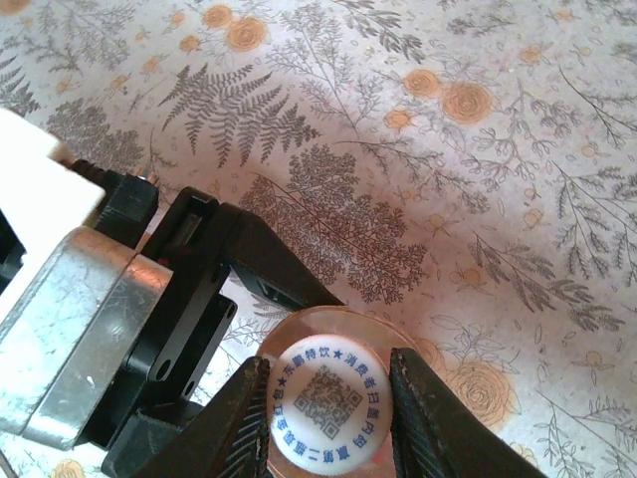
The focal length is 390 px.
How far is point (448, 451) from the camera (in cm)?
5.3
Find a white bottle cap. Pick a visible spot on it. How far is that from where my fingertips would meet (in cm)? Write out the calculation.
Where the fingertips would meet: pixel (328, 372), depth ≈ 9.6 cm
White bottle cap: pixel (330, 407), depth ≈ 8.5 cm
Forward = object depth - fingertip depth = 8.5 - 9.6 = -1.1 cm
Right of the fingertips ≈ 0.0 cm
Down from the fingertips ≈ 0.4 cm
Straight-line distance = √(forward² + right² + down²) = √((-1.1)² + 0.0² + 0.4²) = 1.2 cm
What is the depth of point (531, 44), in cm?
31.6
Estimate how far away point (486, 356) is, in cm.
25.5
